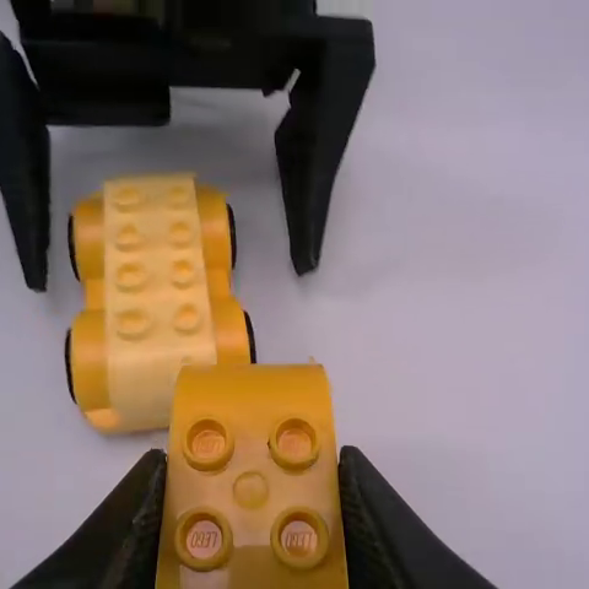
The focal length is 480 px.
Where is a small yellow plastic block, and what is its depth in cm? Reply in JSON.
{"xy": [252, 508], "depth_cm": 8.6}
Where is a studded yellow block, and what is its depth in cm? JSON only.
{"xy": [150, 238], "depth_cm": 16.0}
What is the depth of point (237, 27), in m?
0.154
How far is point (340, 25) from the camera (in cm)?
16.2
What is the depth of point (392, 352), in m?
0.193
